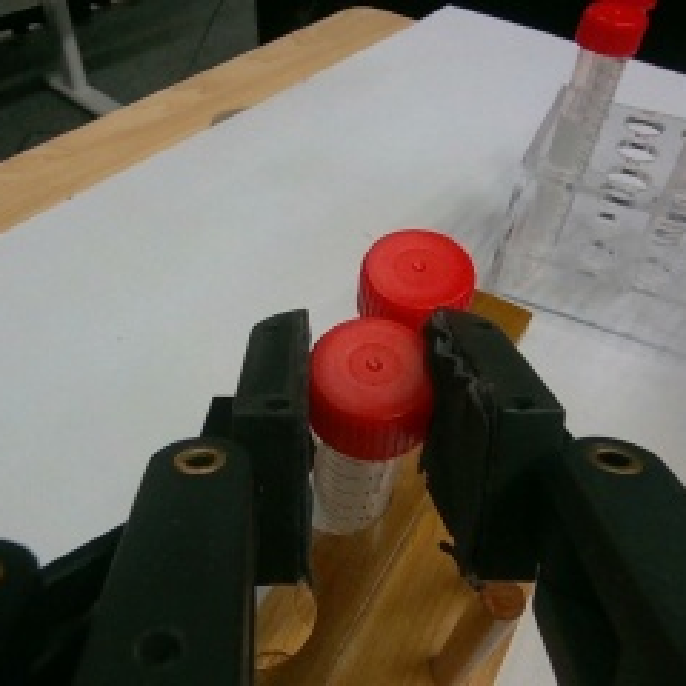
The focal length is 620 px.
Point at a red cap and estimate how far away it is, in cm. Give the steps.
Pixel: (373, 395)
Edge pixels: (370, 318), (370, 458)
Size in the image = 458 − 318 = 140 px
Real size ≈ 2.0 cm
Distance from the camera = focal length × real size ÷ size in the image = 620 × 2.0 ÷ 140 = 8.9 cm
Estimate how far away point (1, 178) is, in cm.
39.6
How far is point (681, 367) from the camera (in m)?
0.271
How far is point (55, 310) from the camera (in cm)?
28.8
